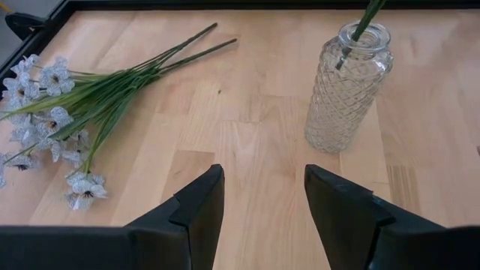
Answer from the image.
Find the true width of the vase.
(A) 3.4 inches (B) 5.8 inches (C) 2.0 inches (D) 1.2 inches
(C)
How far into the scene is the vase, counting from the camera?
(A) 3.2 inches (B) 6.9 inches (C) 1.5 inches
(B)
